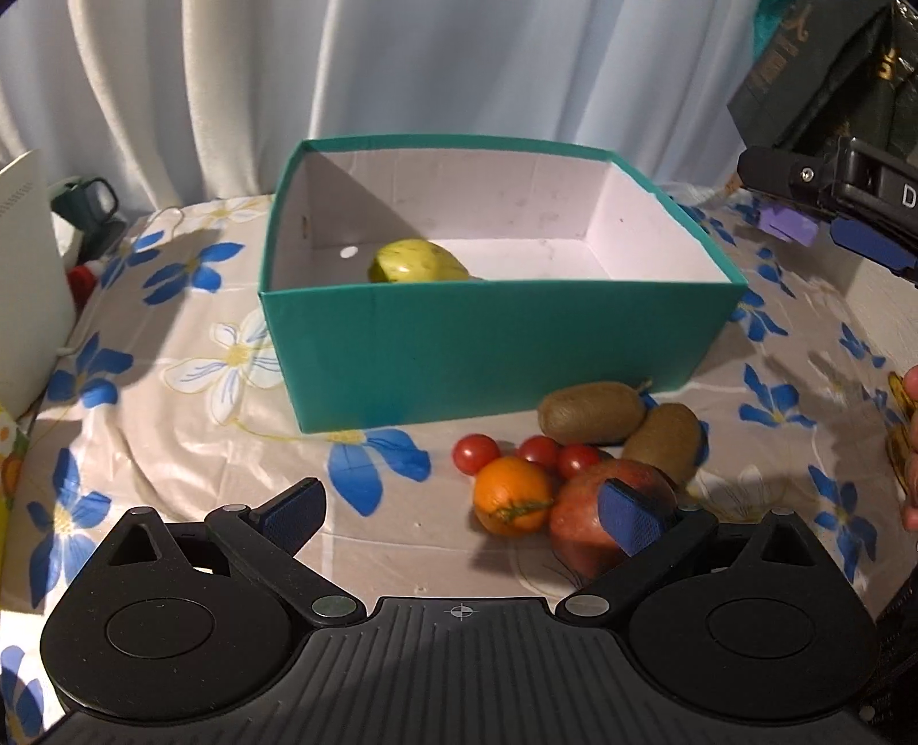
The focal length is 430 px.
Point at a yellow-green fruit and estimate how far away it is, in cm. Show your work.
Location: (416, 261)
Endpoints: (372, 262), (457, 259)
Apparent size = sqrt((457 - 372)^2 + (262 - 259)^2) = 85 px
Actual size: about 5.9 cm
Distance from the camera = focal length * actual size / apparent size = 430 * 5.9 / 85 = 29.8 cm
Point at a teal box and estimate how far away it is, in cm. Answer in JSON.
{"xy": [487, 349], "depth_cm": 22.0}
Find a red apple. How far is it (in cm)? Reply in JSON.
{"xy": [584, 524], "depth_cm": 18.1}
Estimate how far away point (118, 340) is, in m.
0.274
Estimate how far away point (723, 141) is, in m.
0.520
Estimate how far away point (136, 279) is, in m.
0.325
